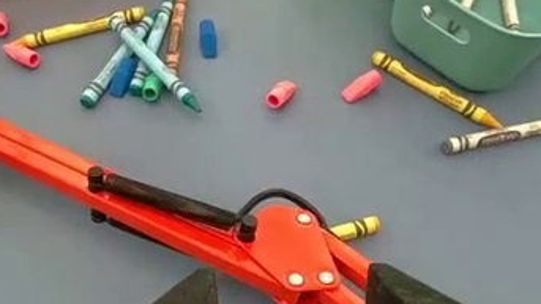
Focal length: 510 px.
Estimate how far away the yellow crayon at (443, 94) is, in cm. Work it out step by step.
Physical size: about 9.0 cm
Edges: (373, 56), (500, 126)
Apparent size = sqrt((500 - 373)^2 + (126 - 56)^2) = 145 px
Distance from the camera = focal length * physical size / apparent size = 510 * 9.0 / 145 = 31.7 cm
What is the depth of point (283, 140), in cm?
30.7
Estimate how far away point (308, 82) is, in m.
0.33
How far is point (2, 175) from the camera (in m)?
0.29
